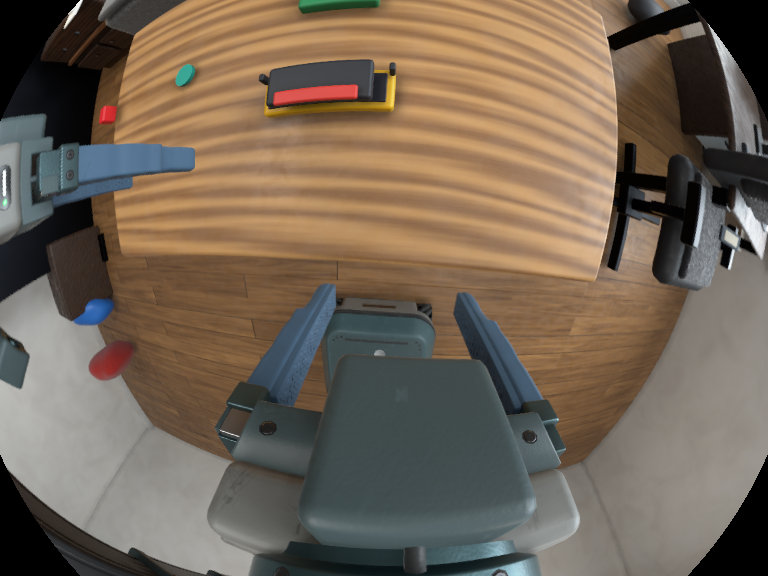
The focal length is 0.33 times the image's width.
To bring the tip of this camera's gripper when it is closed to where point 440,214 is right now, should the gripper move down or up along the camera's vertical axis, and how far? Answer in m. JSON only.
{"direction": "up", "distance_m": 0.110}

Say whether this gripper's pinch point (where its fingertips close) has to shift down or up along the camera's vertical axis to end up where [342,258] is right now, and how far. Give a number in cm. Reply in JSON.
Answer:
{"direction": "up", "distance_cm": 5.1}

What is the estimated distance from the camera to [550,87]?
0.239 metres

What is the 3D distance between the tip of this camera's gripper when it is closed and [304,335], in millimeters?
75

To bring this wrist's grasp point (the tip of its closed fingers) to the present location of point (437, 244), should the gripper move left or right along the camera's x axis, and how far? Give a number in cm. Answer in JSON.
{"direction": "right", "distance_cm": 6.8}

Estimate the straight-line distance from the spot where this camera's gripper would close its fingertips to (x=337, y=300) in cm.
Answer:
95.7

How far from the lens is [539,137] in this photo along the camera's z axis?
277mm

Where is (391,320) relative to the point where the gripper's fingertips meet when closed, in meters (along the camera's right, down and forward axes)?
(0.021, 0.118, 0.802)

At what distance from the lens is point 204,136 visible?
0.286 metres

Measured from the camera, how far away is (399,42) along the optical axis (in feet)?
0.765

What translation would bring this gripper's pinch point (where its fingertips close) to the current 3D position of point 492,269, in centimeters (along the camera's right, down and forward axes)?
(16.0, -3.6, 19.6)

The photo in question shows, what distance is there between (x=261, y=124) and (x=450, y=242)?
33.2 centimetres

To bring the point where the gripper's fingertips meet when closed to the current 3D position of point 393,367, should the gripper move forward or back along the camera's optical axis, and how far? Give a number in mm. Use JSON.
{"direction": "back", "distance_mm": 122}

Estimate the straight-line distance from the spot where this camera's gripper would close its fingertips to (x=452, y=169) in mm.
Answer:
235

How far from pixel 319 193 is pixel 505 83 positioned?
321mm

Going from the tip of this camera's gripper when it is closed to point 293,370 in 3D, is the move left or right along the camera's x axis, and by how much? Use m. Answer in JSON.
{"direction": "left", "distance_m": 0.043}

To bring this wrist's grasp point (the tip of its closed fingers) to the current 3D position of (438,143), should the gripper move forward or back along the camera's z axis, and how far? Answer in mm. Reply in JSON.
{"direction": "forward", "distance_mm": 127}

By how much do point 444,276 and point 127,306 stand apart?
7.777 feet

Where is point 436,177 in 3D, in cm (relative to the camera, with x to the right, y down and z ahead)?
(7.1, -15.0, 31.4)

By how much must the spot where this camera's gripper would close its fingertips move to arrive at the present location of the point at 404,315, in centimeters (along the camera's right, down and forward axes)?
(7.3, 10.1, 82.0)
